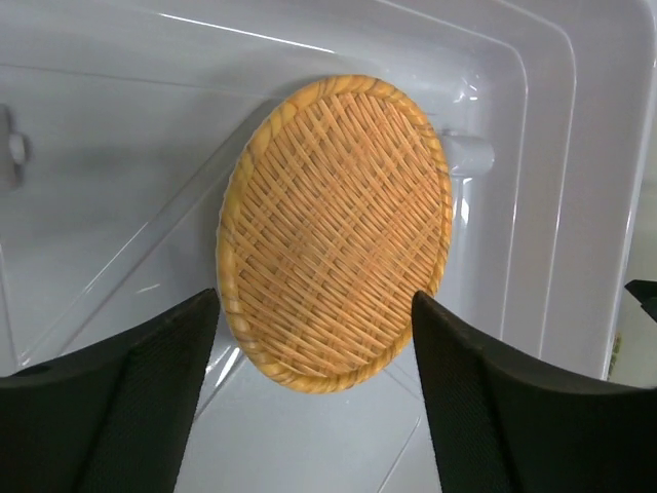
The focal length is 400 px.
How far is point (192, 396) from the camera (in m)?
0.121
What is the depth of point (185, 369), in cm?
11.4
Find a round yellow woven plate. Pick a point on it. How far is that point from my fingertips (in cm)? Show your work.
Where the fingertips would meet: pixel (312, 295), depth ~ 14.9 cm
Round yellow woven plate: pixel (334, 231), depth ~ 22.5 cm
Ahead = object depth - fingertip depth = 22.5 - 14.9 = 7.6 cm
Right of the fingertips ~ 0.9 cm
Down from the fingertips ~ -2.7 cm
Total distance = sqrt(ahead**2 + right**2 + down**2) = sqrt(7.6**2 + 0.9**2 + (-2.7)**2) = 8.1 cm
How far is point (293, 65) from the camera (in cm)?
20.5
